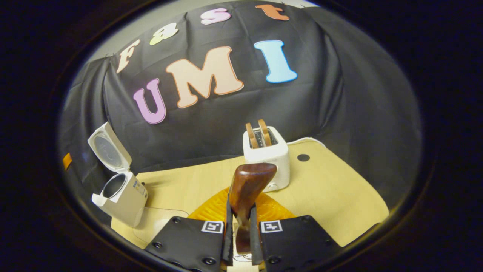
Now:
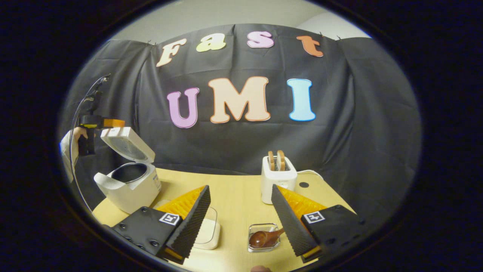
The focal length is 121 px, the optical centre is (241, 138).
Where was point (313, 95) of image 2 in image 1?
[288, 53]
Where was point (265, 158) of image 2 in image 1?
[245, 133]
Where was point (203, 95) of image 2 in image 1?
[165, 83]
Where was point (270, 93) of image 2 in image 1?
[237, 60]
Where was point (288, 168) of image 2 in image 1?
[275, 141]
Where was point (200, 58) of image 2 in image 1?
[154, 50]
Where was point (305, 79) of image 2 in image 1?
[275, 39]
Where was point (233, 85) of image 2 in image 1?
[192, 63]
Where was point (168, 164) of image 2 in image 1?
[156, 165]
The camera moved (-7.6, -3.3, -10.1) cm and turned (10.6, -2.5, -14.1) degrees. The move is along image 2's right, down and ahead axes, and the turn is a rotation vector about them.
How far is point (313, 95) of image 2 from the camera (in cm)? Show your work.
Match in image 1: (288, 53)
Lens distortion: too large to triangulate
Depth by eye ~ 61.6 cm
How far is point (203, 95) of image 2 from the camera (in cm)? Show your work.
Match in image 1: (165, 83)
Lens distortion: too large to triangulate
Depth by eye ~ 67.5 cm
